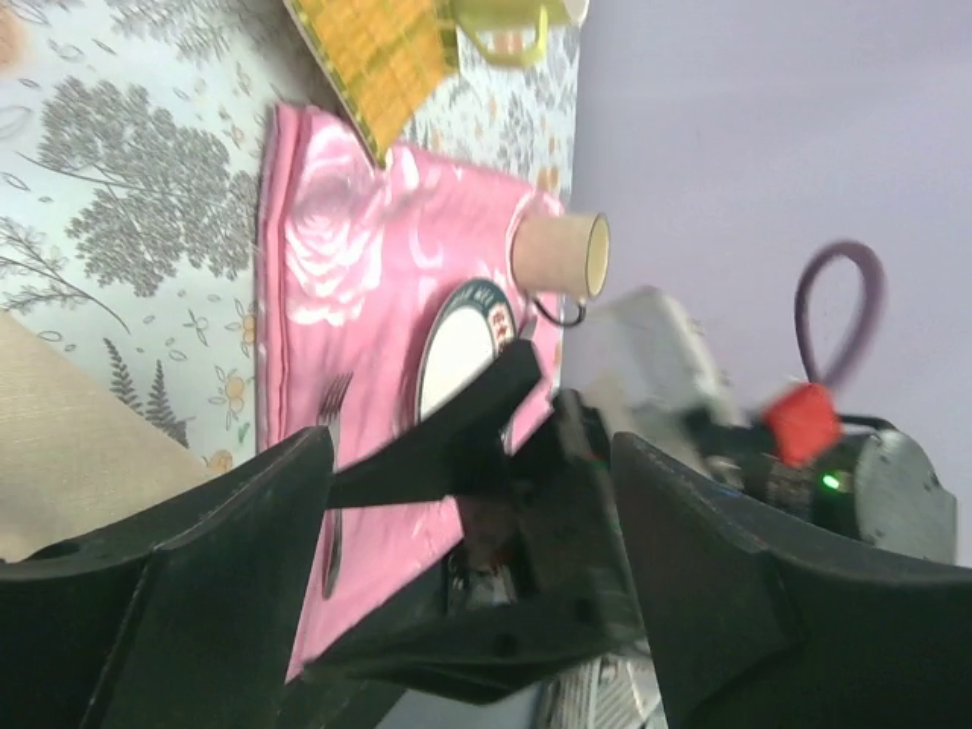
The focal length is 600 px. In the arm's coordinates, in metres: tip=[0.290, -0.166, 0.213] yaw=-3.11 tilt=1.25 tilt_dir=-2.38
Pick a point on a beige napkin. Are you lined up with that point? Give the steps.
Beige napkin: pixel (85, 463)
Going straight down, the gripper lands at: (54, 380)
Error right in the image ≈ -0.002 m
Error up in the image ≈ -0.029 m
Image right, in the arm's axes = (cos(yaw), sin(yaw)) = (cos(-3.11), sin(-3.11)) = (-1.000, -0.032)
Image up, in the arm's axes = (-sin(yaw), cos(yaw)) = (0.032, -1.000)
Move = error right * image right + error up * image up = -0.002 * (-1.000, -0.032) + (-0.029) * (0.032, -1.000) = (0.001, 0.029) m
New position = tip + move = (0.290, -0.166) + (0.001, 0.029) = (0.291, -0.137) m
Length of the move = sqrt(0.001^2 + 0.029^2) = 0.029 m
Lined up (within 0.02 m)? 0.029 >= 0.02, so no
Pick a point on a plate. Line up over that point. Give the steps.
Plate: pixel (474, 327)
Going straight down, the gripper lands at: (54, 380)
Error right in the image ≈ 0.382 m
Error up in the image ≈ -0.023 m, ignoring height (the point only appears above the landing spot because of the viewpoint)
Image right, in the arm's axes = (cos(yaw), sin(yaw)) = (cos(-3.11), sin(-3.11)) = (-1.000, -0.032)
Image up, in the arm's axes = (-sin(yaw), cos(yaw)) = (0.032, -1.000)
Move = error right * image right + error up * image up = 0.382 * (-1.000, -0.032) + (-0.023) * (0.032, -1.000) = (-0.383, 0.011) m
New position = tip + move = (0.290, -0.166) + (-0.383, 0.011) = (-0.093, -0.155) m
Length of the move = sqrt((-0.383)^2 + 0.011^2) = 0.383 m
Lined up already (within 0.02 m)? 0.383 >= 0.02, so no
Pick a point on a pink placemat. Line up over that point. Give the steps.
Pink placemat: pixel (366, 246)
Going straight down, the gripper lands at: (54, 380)
Error right in the image ≈ 0.223 m
Error up in the image ≈ 0.051 m
Image right, in the arm's axes = (cos(yaw), sin(yaw)) = (cos(-3.11), sin(-3.11)) = (-1.000, -0.032)
Image up, in the arm's axes = (-sin(yaw), cos(yaw)) = (0.032, -1.000)
Move = error right * image right + error up * image up = 0.223 * (-1.000, -0.032) + 0.051 * (0.032, -1.000) = (-0.221, -0.058) m
New position = tip + move = (0.290, -0.166) + (-0.221, -0.058) = (0.069, -0.224) m
Length of the move = sqrt((-0.221)^2 + (-0.058)^2) = 0.228 m
Lined up already (within 0.02 m)? 0.228 >= 0.02, so no
